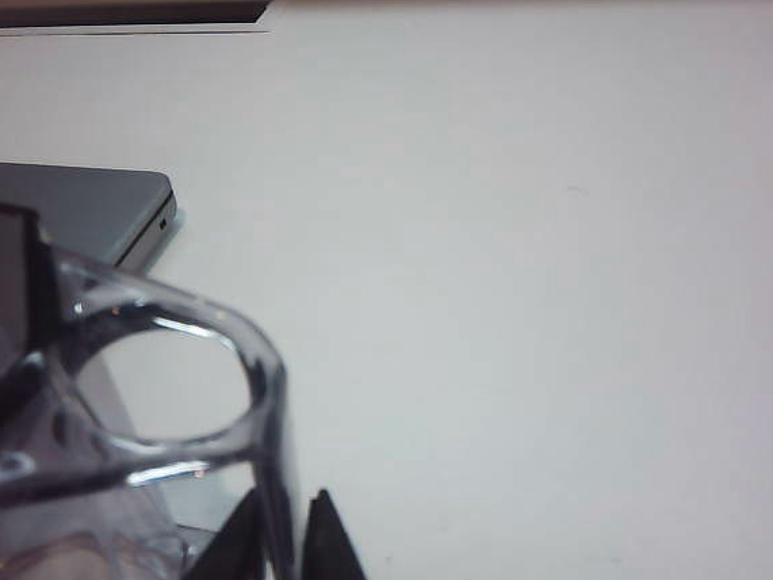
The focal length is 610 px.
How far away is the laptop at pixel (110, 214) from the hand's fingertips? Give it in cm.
17.7 centimeters.

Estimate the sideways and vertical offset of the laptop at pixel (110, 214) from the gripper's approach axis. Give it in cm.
8.7 centimeters to the left; 2.5 centimeters down.

